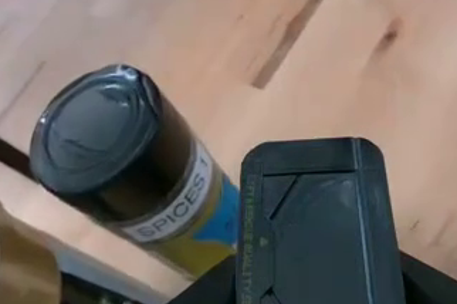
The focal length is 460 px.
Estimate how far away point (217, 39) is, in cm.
28.4
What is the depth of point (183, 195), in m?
0.143
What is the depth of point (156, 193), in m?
0.134
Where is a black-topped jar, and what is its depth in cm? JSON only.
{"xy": [119, 159], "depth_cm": 12.4}
